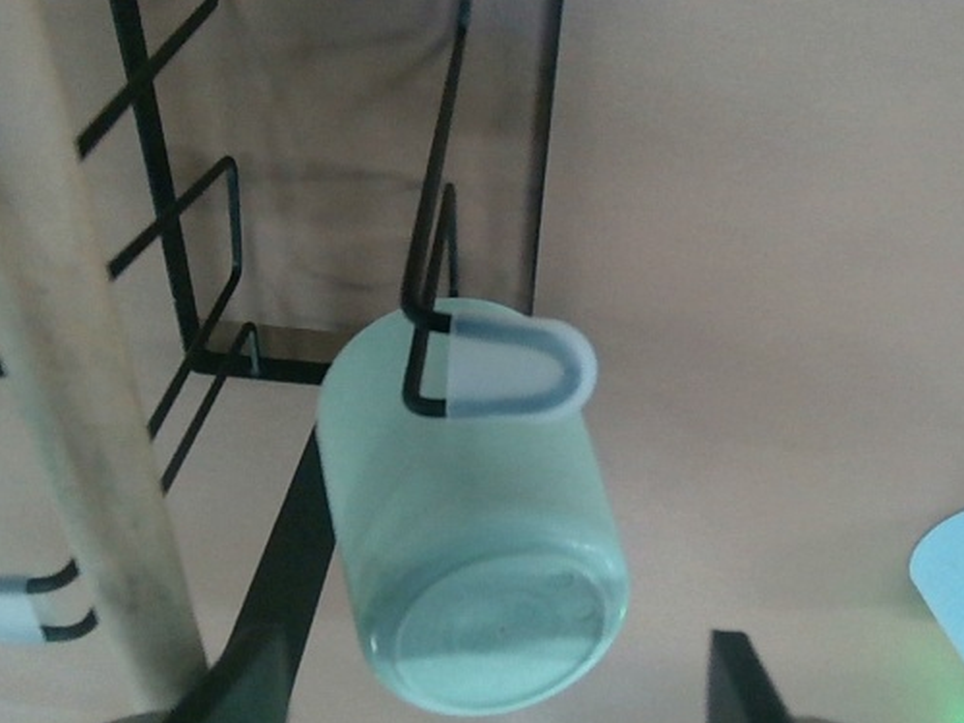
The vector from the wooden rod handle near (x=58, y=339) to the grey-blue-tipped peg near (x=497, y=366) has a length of 0.060 m.
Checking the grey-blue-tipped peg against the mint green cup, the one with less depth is the grey-blue-tipped peg.
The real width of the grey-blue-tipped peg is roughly 0.061 m.
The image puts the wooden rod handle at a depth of 0.086 m.
